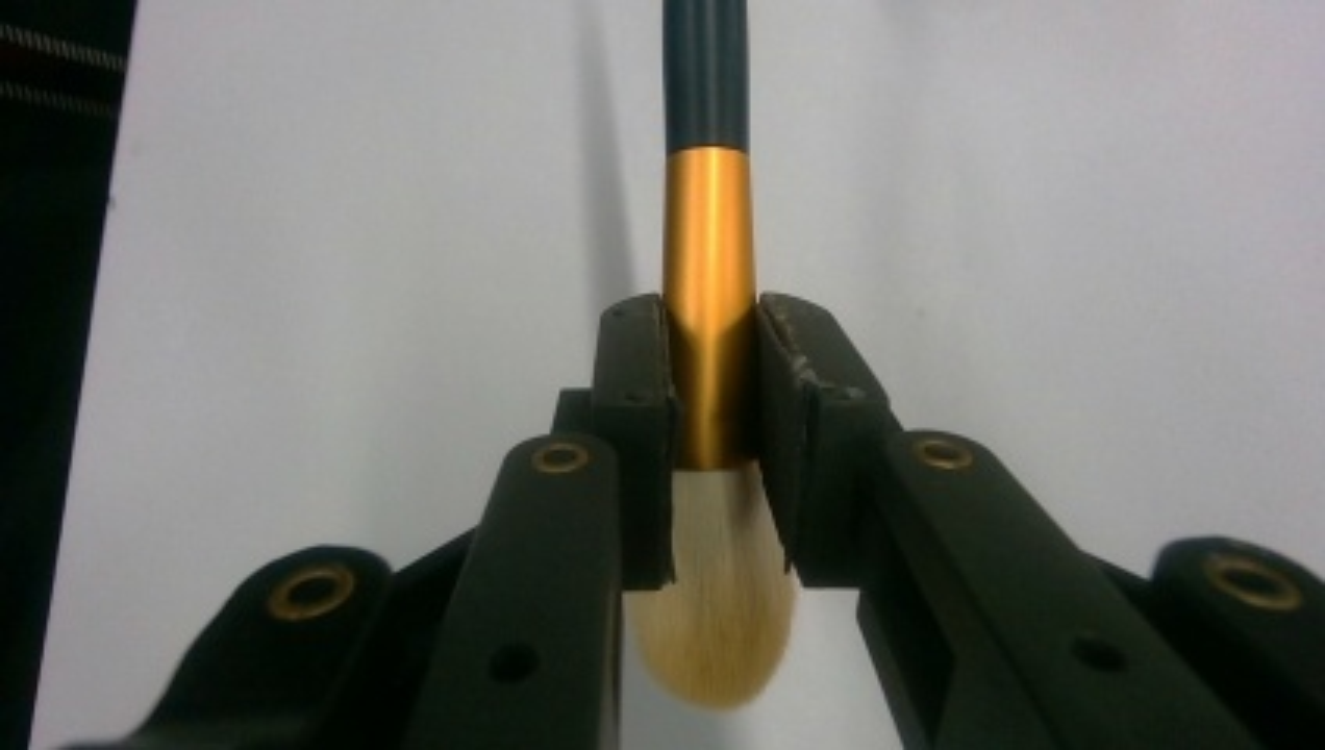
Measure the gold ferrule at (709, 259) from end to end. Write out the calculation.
Actual size ≈ 4.3 cm
Edge pixels: (709, 148), (709, 467)
Size in pixels = 467 − 148 = 319 px
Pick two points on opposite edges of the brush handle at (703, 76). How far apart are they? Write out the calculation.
Actual size ≈ 1.1 cm
Edge pixels: (667, 78), (745, 75)
Size in pixels = √((745 − 667)² + (78 − 75)²) = 78 px
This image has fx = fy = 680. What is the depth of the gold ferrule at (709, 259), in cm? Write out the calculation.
Depth = focal length × actual size ÷ size in pixels = 680 × 4.3 ÷ 319 = 9.2 cm
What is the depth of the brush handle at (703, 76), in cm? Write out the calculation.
Depth = focal length × actual size ÷ size in pixels = 680 × 1.1 ÷ 78 = 9.6 cm
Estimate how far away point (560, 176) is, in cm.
20.8
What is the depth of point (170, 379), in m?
0.19
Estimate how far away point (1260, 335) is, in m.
0.17
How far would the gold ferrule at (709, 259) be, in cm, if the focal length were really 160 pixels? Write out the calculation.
Depth = focal length × actual size ÷ size in pixels = 160 × 4.3 ÷ 319 = 2.2 cm
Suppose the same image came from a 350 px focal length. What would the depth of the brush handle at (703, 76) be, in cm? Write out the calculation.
Depth = focal length × actual size ÷ size in pixels = 350 × 1.1 ÷ 78 = 4.9 cm
